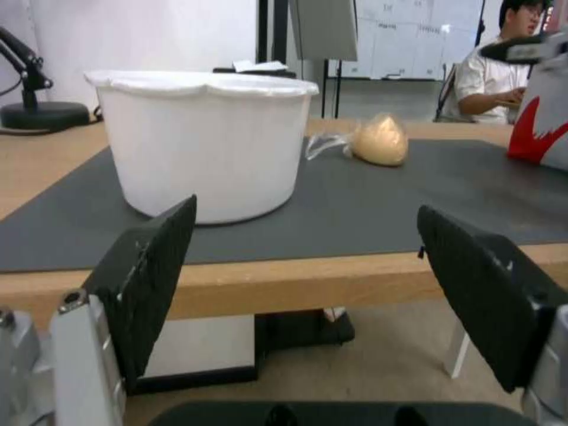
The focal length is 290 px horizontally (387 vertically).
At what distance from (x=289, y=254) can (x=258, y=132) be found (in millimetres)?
81

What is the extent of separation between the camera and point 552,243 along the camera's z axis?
279 mm

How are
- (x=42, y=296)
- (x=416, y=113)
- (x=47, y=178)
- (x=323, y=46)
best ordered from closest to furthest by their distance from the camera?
(x=42, y=296), (x=47, y=178), (x=323, y=46), (x=416, y=113)

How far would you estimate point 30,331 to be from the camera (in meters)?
0.070

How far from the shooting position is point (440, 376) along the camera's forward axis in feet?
3.829

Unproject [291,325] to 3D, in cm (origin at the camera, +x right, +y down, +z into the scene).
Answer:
(4.0, 37.6, 127.2)

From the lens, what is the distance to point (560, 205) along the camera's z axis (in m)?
0.358

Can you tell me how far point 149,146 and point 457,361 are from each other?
1.331 meters

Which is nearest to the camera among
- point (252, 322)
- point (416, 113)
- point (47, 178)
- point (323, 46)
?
point (47, 178)

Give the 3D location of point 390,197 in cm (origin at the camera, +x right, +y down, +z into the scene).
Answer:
(13.1, -1.4, 34.8)

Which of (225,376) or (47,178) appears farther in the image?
(225,376)

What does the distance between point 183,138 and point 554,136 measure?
1.960 feet

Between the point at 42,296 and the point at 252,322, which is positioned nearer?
the point at 42,296

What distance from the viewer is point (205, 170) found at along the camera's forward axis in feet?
0.784

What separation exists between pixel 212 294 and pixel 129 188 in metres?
0.126

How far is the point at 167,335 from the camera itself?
3.308 feet

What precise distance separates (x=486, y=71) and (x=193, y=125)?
90.62 inches

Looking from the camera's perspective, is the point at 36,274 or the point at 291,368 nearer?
the point at 36,274

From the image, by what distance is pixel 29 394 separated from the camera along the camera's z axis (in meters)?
0.068

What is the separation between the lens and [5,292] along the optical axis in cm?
18.9

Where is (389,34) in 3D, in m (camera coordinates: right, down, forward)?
(1.036, -1.299, 2.782)

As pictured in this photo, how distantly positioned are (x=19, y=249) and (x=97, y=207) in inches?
2.81

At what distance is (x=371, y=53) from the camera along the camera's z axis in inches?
109.77
